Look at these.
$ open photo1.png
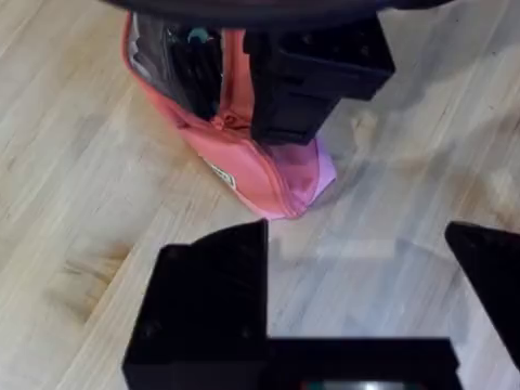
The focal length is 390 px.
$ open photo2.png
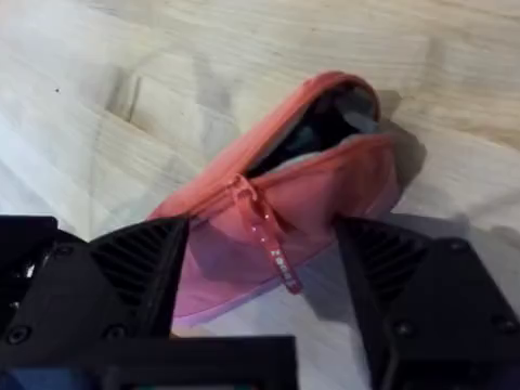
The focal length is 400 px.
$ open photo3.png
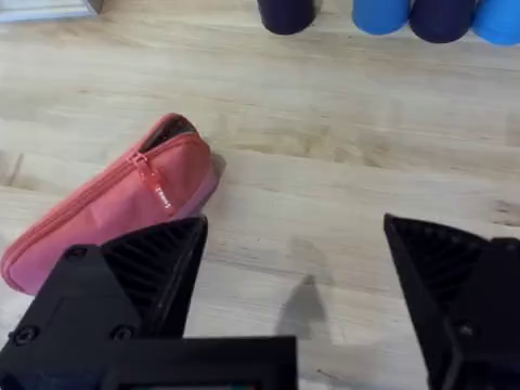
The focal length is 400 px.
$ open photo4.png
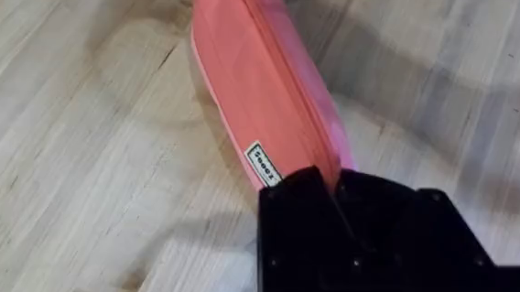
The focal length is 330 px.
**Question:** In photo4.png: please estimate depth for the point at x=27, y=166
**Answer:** 0.289 m

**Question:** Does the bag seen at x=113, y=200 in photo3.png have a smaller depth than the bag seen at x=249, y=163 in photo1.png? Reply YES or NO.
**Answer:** NO

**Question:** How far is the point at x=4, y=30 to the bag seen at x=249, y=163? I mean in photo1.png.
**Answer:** 0.320 m

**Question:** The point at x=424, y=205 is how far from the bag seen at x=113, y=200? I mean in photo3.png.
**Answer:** 0.311 m

